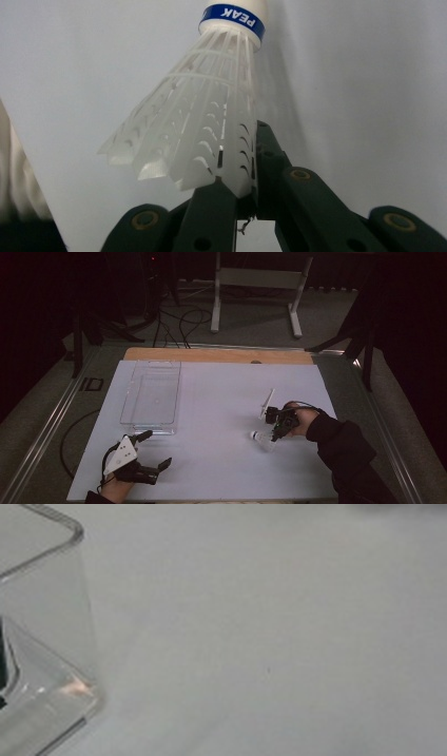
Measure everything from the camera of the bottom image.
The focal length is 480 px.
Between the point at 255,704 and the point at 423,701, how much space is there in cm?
6.8

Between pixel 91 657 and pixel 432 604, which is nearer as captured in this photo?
pixel 91 657

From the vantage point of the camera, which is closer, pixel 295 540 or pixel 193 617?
pixel 193 617

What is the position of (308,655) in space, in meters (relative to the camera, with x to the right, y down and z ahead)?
(0.038, 0.011, 0.221)

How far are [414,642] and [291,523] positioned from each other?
123 mm

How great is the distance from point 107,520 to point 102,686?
0.491 feet

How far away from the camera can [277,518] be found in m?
0.32

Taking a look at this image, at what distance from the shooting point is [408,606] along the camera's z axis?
9.87 inches

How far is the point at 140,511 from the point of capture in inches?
12.84

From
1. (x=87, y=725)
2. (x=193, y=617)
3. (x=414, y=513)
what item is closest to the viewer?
(x=87, y=725)

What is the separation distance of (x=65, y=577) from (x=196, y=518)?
0.611ft

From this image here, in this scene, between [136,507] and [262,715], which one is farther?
[136,507]

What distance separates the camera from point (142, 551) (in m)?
0.28

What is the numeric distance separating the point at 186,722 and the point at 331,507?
0.684 feet

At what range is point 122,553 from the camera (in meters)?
0.28

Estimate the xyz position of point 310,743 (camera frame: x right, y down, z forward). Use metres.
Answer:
(0.032, 0.042, 0.186)

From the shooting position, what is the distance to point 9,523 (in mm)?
174

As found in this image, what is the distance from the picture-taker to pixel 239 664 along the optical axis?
0.22 metres

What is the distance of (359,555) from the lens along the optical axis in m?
0.29

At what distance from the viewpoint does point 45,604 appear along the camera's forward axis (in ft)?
0.47

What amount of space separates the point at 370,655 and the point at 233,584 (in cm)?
8.0

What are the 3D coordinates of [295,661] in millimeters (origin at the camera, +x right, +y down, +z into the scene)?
(31, 14, 218)

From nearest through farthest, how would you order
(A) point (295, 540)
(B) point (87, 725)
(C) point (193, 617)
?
(B) point (87, 725) → (C) point (193, 617) → (A) point (295, 540)
